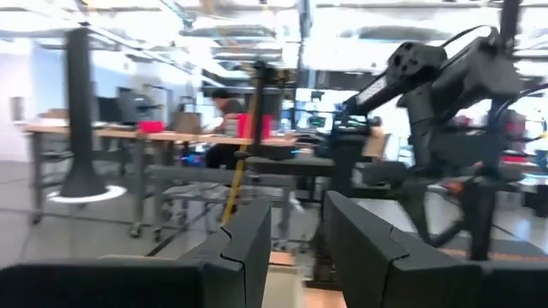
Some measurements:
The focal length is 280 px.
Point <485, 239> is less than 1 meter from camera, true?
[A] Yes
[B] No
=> A
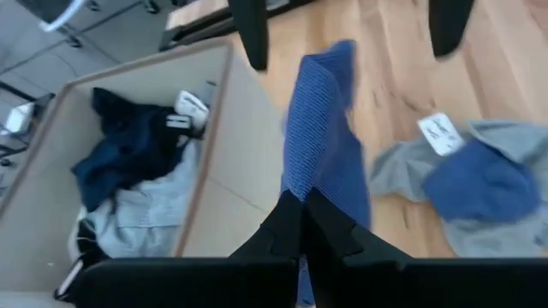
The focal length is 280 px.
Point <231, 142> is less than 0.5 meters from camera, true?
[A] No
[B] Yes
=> B
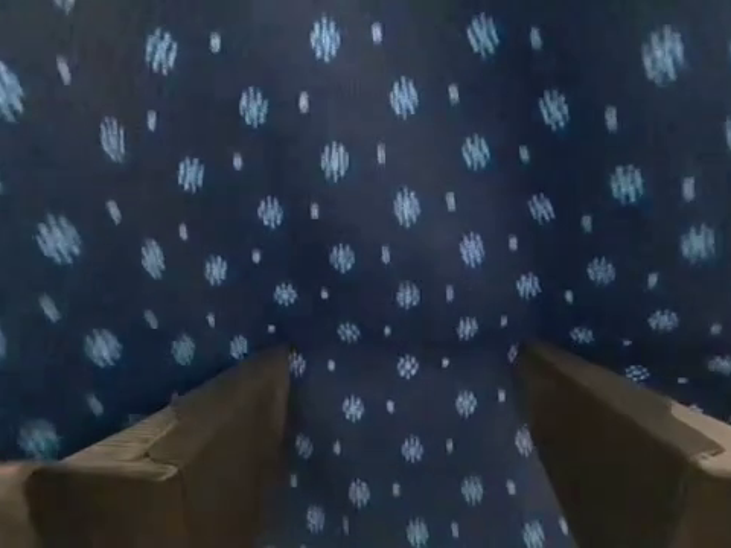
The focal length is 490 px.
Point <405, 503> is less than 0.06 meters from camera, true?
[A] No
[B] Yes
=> A
